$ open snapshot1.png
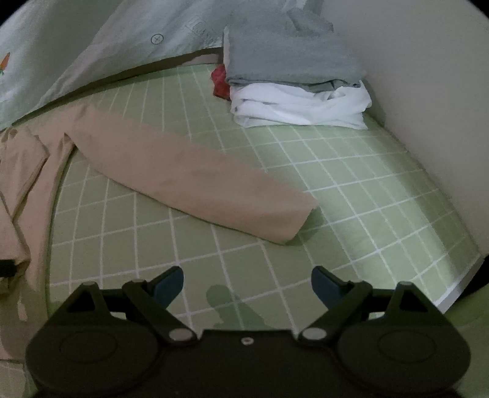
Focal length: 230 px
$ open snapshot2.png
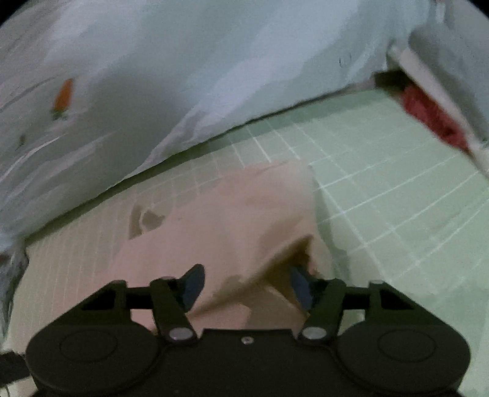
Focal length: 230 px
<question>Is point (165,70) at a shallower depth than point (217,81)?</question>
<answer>Yes</answer>
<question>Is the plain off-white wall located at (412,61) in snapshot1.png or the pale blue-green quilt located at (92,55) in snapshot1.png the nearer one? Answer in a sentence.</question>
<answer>When the plain off-white wall located at (412,61) in snapshot1.png and the pale blue-green quilt located at (92,55) in snapshot1.png are compared by distance to the camera, the closer is the plain off-white wall.</answer>
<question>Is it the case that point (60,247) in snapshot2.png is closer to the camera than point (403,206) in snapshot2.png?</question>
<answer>No</answer>
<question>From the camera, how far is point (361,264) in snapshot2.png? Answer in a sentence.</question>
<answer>Point (361,264) in snapshot2.png appears at a camera distance of 198 millimeters.</answer>
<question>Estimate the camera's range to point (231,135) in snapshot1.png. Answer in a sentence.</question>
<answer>Point (231,135) in snapshot1.png lies at roughly 305 millimeters from the camera.</answer>
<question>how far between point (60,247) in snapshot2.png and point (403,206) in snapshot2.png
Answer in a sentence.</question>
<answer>The segment joining point (60,247) in snapshot2.png and point (403,206) in snapshot2.png has a length of 578 millimeters.</answer>
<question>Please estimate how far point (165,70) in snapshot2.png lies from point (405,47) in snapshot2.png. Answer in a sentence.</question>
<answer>The vector from point (165,70) in snapshot2.png to point (405,47) in snapshot2.png has a length of 451 millimeters.</answer>
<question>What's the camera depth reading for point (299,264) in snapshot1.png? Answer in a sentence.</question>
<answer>Relative to the camera, point (299,264) in snapshot1.png sits at a depth of 193 millimeters.</answer>
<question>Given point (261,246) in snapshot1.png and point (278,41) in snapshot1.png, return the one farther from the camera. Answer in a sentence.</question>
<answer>Of the pair point (261,246) in snapshot1.png and point (278,41) in snapshot1.png, the one farther out is point (278,41) in snapshot1.png.</answer>
